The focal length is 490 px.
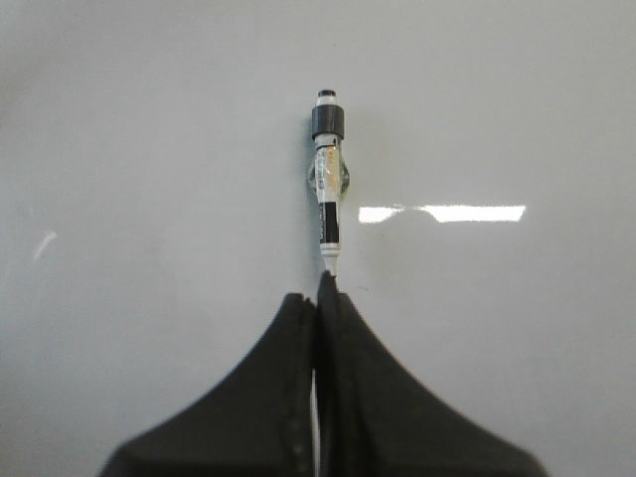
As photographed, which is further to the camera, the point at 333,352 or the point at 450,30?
the point at 450,30

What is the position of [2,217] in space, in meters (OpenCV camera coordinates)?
(-0.236, 0.001, 0.367)

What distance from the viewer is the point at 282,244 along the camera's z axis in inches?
14.13

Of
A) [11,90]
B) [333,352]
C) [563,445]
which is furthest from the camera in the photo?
[11,90]

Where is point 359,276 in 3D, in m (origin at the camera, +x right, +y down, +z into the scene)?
(0.030, 0.044, 0.356)

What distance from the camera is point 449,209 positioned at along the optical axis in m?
0.359

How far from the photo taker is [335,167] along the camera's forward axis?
13.43 inches

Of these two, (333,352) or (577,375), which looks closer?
(333,352)

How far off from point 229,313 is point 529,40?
0.303 metres

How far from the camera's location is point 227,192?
0.364 meters

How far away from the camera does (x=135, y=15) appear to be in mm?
381

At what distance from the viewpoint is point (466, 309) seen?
1.151ft

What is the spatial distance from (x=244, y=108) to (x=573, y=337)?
290 millimetres

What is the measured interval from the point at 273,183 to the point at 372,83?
4.18 inches

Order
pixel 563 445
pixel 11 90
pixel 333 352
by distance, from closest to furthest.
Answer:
pixel 333 352, pixel 563 445, pixel 11 90

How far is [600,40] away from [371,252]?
236 millimetres

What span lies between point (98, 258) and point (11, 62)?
16.9cm

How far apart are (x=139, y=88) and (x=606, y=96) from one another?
351mm

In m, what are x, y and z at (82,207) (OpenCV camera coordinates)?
(-0.176, -0.007, 0.366)

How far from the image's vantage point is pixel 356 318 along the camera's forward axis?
0.358 ft

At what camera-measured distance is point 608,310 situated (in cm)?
34.7

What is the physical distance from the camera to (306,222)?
0.360 m

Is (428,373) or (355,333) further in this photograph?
(428,373)
